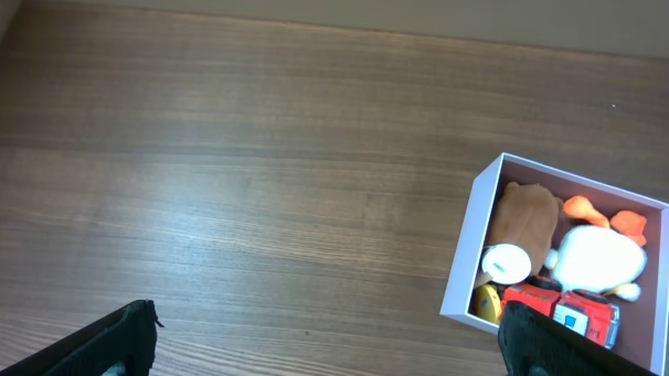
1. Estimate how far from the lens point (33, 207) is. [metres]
Approx. 0.493 metres.
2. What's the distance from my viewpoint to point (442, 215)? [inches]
Approx. 19.1 inches.
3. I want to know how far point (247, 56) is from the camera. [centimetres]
Approx. 57.8 centimetres.
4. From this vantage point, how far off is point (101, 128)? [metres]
Approx. 0.535 metres.
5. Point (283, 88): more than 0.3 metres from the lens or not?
Yes.
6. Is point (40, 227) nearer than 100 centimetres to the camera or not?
Yes.
